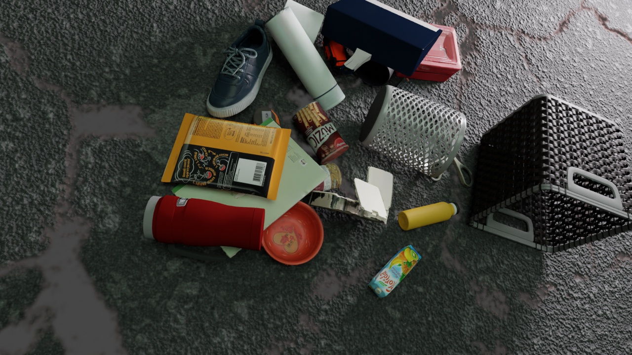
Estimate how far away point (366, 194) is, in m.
0.82
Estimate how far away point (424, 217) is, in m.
0.99
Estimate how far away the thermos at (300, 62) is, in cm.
98.9
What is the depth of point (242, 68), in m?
0.91
